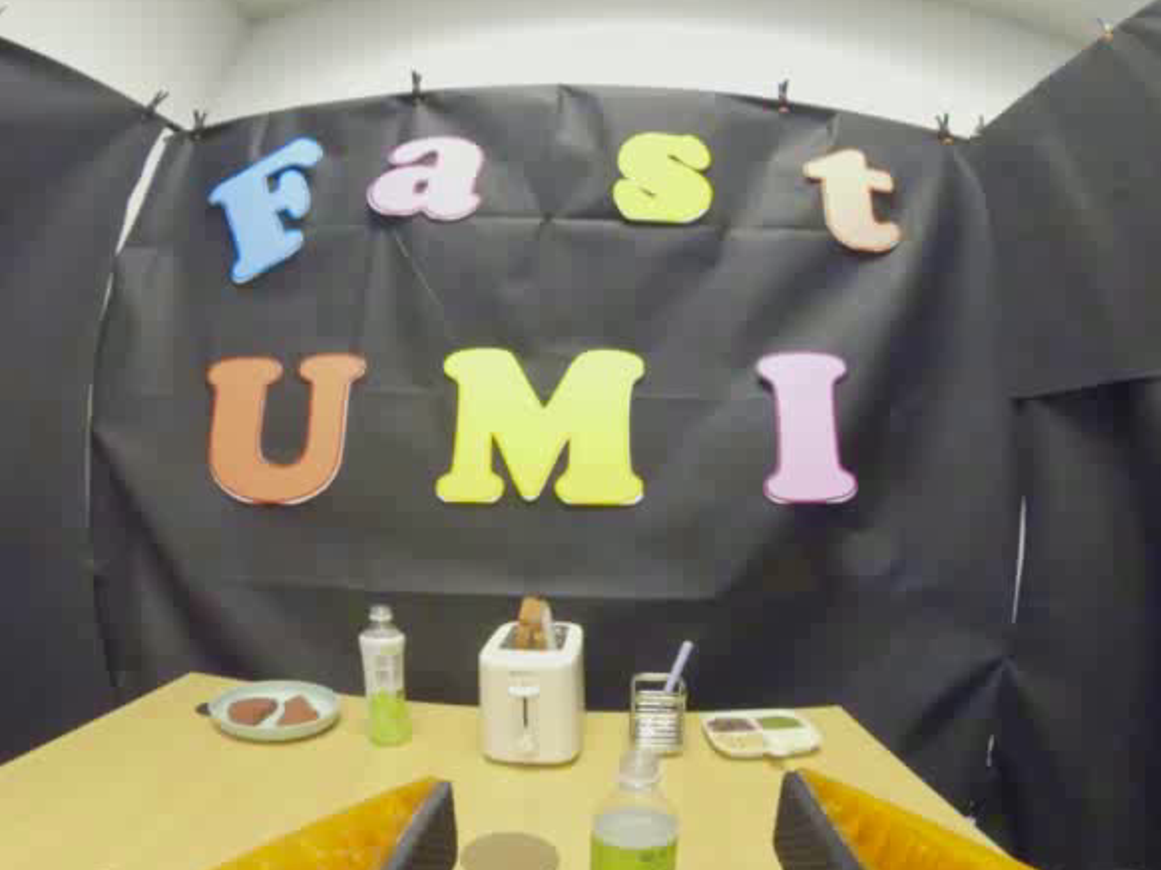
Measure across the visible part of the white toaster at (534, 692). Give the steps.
True size ≈ 12.2 cm
Endpoints: (480, 692), (582, 692)
Size in pixels = 582 − 480 = 102 px
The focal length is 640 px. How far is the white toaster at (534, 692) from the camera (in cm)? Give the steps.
Distance from the camera = focal length × true size ÷ size in pixels = 640 × 12.2 ÷ 102 = 76.5 cm
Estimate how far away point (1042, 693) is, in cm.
92.6
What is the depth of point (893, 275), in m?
1.061
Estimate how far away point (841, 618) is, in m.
1.045
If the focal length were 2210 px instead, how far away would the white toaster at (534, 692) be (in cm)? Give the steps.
Distance from the camera = focal length × true size ÷ size in pixels = 2210 × 12.2 ÷ 102 = 264.3 cm
